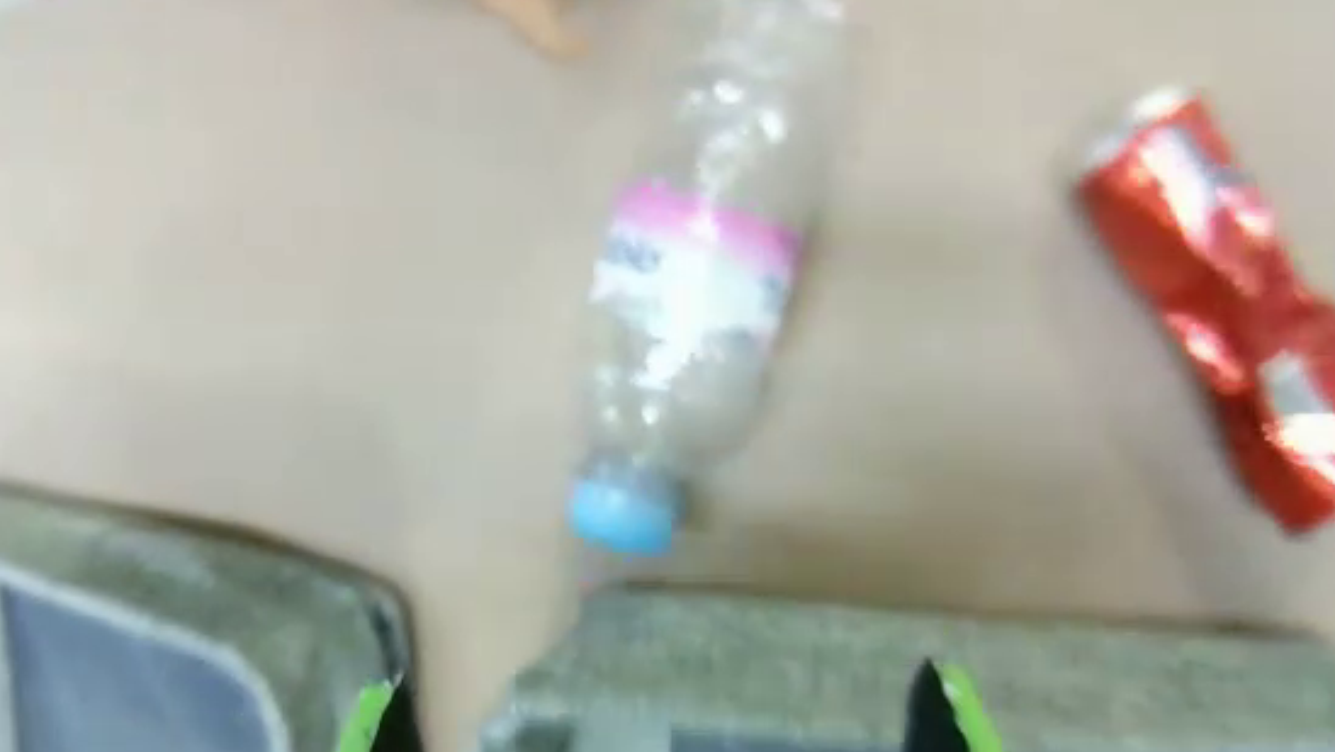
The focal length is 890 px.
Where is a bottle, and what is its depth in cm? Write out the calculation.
Pixel: (699, 271)
Opposite edges: (605, 235), (794, 293)
Size in the image = sqrt((794 - 605)^2 + (293 - 235)^2) = 198 px
Actual size ≈ 5.4 cm
Distance = focal length * actual size / size in the image = 890 * 5.4 / 198 = 24.3 cm
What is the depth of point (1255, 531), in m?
0.232
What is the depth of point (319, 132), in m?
0.311
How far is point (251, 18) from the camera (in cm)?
31.6
